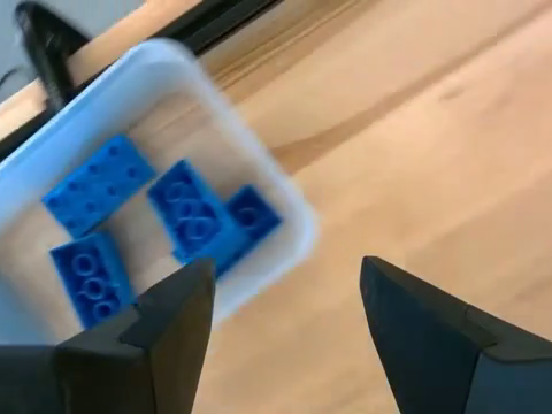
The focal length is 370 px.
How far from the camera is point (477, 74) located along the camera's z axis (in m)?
0.245

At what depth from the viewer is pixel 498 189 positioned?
25.3 centimetres

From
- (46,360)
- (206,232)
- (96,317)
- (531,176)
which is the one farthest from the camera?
(531,176)

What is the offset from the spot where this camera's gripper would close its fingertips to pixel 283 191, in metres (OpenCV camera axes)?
(-0.001, -0.030, 0.136)

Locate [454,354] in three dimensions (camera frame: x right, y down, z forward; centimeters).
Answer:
(3.1, 2.6, 6.6)

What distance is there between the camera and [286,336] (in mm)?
258

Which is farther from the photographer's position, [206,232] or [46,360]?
[206,232]

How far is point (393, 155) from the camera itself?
248 mm

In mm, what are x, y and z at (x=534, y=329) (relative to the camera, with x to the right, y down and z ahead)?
(180, 85, 264)

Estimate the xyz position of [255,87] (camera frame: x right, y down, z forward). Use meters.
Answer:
(-0.013, -0.076, 0.239)

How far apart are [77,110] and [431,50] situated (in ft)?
0.700

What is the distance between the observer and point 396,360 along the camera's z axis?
0.087 metres

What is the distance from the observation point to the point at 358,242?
25.3cm

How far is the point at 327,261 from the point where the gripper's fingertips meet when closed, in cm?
14.7

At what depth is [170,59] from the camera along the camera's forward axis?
0.184 meters

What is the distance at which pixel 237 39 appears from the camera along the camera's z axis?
0.772 ft

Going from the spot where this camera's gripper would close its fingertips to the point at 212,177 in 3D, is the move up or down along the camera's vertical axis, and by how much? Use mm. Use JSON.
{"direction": "up", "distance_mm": 39}

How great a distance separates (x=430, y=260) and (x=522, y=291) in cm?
6.9

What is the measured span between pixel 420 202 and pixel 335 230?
5.9 cm

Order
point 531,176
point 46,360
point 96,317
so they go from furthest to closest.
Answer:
1. point 531,176
2. point 96,317
3. point 46,360

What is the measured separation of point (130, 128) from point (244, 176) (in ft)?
0.261

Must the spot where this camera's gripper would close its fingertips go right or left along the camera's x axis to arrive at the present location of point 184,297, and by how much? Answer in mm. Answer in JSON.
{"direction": "left", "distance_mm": 24}

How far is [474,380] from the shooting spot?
0.203ft

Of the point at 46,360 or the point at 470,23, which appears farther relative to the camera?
the point at 470,23

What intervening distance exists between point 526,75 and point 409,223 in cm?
12.1

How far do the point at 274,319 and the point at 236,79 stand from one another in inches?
6.35
